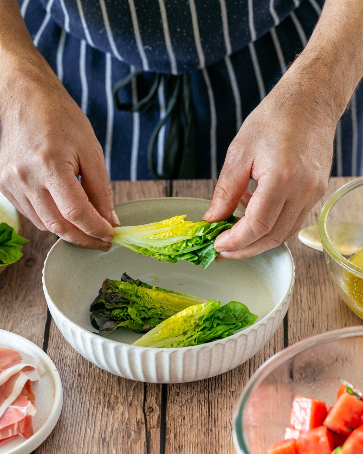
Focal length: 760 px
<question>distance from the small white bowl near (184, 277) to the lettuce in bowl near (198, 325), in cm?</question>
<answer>I'd say 9.0 centimeters.</answer>
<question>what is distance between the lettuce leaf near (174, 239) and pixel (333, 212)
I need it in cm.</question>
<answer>14.0 centimeters</answer>
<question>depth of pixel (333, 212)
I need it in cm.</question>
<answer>The depth is 65.5 centimeters.</answer>
